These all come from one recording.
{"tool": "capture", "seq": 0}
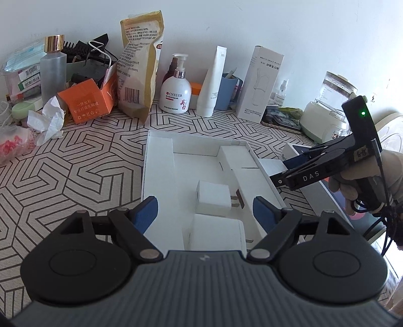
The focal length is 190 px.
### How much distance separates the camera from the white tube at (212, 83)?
0.419 m

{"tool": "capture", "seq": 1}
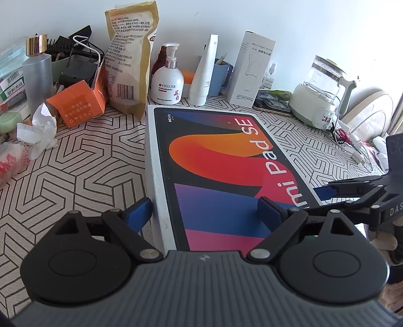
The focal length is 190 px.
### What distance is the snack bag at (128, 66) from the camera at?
0.284 m

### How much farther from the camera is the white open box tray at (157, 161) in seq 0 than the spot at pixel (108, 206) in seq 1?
0.041 m

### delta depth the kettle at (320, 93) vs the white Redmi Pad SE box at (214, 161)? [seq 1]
0.319 m

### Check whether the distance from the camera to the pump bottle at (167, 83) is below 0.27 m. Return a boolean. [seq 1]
False

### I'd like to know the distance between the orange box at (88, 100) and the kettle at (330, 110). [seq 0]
0.642 m

